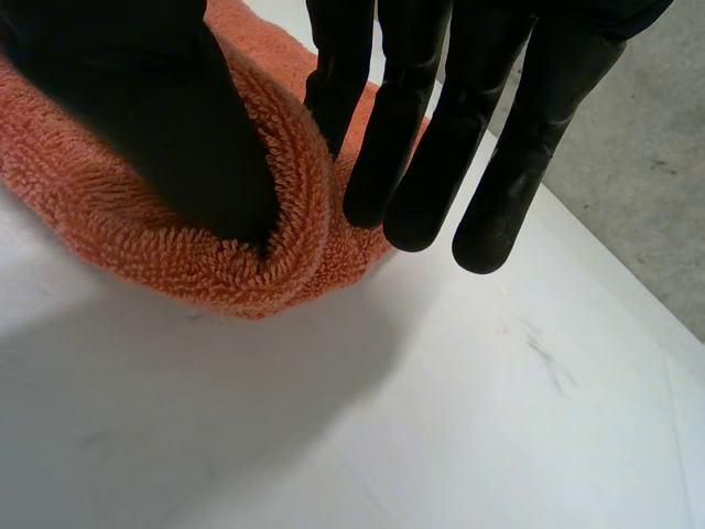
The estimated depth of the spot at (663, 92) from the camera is 48.9 centimetres.
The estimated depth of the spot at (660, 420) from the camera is 28.9 centimetres.
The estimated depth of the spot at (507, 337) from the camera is 23.7 centimetres.
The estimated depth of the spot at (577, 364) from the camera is 26.7 centimetres.
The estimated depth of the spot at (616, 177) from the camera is 53.5 centimetres.
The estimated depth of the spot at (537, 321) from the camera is 27.3 centimetres.
